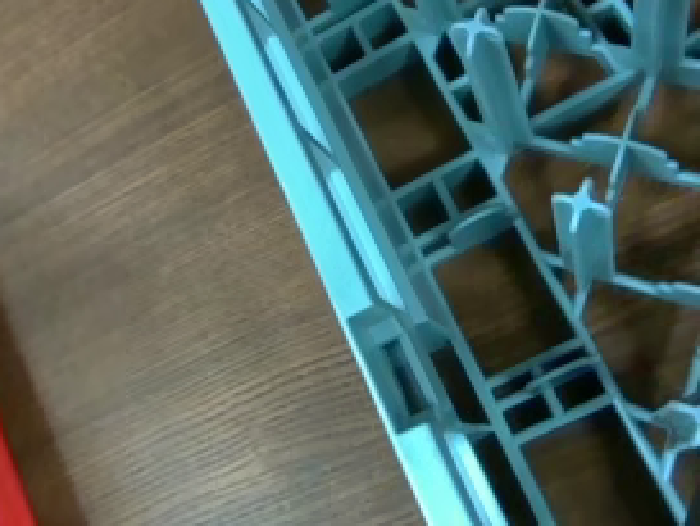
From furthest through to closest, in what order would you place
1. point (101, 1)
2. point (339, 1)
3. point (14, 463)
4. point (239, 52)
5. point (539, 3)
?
1. point (101, 1)
2. point (14, 463)
3. point (339, 1)
4. point (539, 3)
5. point (239, 52)

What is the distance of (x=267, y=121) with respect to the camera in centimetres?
21.6

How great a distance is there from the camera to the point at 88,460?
32.5 cm

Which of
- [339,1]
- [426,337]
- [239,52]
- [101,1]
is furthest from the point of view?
[101,1]

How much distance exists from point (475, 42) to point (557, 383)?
0.111 meters

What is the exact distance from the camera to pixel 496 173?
282 mm

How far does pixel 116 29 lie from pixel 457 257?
191 mm

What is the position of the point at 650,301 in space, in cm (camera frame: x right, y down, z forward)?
(9.4, 1.2, 27.1)

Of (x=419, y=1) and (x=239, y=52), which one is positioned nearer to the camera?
(x=239, y=52)

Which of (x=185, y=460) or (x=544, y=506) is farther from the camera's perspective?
(x=185, y=460)

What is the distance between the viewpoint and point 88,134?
35.7 centimetres

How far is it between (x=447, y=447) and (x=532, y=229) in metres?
0.113

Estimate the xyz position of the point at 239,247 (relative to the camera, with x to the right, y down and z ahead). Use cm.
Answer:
(-4.3, -0.6, 32.4)

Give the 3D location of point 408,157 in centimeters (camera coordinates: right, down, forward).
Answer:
(2.1, -3.9, 30.6)

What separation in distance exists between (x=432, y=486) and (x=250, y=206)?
16.8cm

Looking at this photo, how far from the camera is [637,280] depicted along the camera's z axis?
262 millimetres

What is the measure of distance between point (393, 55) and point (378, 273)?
118 millimetres

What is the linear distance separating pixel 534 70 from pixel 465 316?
8.7cm

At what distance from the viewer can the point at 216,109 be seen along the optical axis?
341 millimetres

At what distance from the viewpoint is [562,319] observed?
0.278m

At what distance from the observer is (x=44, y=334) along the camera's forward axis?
1.127ft

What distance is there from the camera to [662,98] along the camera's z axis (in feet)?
0.934

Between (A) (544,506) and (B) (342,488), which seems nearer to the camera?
(A) (544,506)
